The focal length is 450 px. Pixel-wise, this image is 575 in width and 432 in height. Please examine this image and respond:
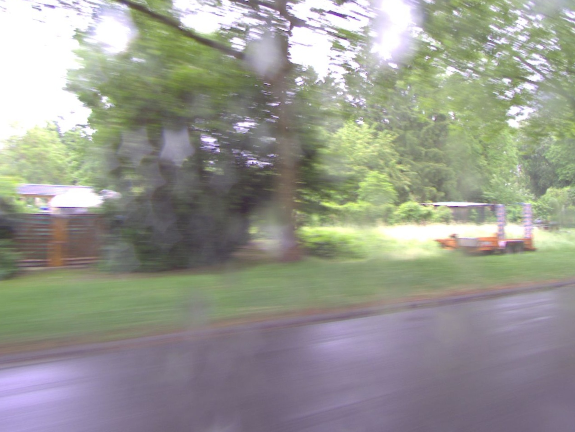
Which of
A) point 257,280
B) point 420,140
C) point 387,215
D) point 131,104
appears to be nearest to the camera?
point 257,280

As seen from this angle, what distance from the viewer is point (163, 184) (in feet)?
57.6

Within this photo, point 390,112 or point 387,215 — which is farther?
point 390,112

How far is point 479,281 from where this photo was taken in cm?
830

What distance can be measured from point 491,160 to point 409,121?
11.7 m

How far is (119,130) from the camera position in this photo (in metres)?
17.5

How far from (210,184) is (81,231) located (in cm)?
537

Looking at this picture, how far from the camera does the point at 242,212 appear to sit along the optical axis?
64.5ft

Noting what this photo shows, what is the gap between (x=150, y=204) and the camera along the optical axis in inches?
668

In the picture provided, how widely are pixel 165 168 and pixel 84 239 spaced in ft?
14.7

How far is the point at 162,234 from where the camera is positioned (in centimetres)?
1758

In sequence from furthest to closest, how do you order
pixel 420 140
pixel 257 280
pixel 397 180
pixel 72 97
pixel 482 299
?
pixel 420 140, pixel 397 180, pixel 72 97, pixel 482 299, pixel 257 280

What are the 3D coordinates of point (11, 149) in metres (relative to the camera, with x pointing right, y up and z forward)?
(-27.86, 6.43, 44.03)

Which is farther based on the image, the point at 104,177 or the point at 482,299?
the point at 104,177

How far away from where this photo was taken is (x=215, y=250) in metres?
18.7

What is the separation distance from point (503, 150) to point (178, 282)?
204 feet

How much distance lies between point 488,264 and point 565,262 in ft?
7.28

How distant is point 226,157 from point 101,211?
221 inches

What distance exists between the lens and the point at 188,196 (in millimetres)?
16209

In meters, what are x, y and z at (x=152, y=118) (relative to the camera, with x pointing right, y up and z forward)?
(-4.87, 3.38, 15.89)

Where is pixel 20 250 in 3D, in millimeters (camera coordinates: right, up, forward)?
(-9502, -1171, 15643)

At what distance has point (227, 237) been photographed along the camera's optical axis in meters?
18.7

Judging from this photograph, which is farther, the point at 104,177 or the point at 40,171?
the point at 40,171
